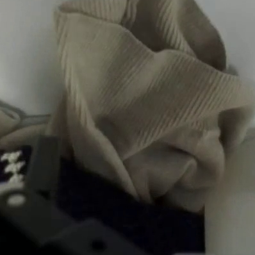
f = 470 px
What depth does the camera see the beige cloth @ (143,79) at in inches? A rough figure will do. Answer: 10 inches
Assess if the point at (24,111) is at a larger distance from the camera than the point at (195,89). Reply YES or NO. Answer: YES
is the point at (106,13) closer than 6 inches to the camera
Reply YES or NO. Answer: NO
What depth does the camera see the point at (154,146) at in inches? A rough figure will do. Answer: 12 inches
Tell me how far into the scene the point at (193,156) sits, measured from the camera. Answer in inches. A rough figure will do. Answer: 12 inches
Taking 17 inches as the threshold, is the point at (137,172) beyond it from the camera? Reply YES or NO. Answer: NO
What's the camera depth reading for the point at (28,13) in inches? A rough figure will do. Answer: 10 inches
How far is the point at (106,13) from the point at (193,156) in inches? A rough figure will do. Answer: 4 inches
